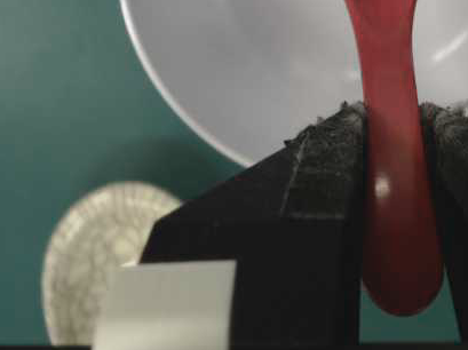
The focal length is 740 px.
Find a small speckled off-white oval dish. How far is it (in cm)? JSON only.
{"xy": [101, 235], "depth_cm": 26.5}
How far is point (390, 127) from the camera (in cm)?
15.1
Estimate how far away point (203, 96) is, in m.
0.230
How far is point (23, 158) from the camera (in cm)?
29.1
